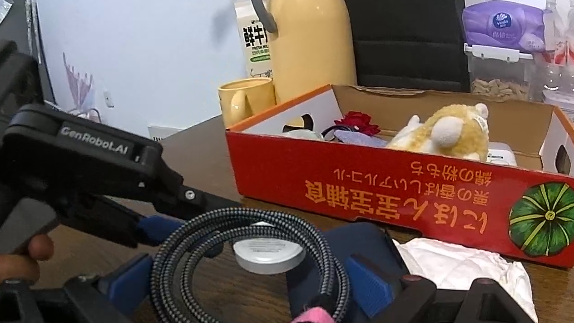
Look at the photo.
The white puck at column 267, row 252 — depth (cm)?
15.1 centimetres
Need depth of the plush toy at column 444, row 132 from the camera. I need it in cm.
20.0 centimetres
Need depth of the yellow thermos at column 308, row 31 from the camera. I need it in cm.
46.1 centimetres
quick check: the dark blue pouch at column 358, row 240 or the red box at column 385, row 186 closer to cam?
The dark blue pouch
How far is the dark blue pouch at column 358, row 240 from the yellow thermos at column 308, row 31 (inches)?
14.3 inches
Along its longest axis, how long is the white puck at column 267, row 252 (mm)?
32 millimetres
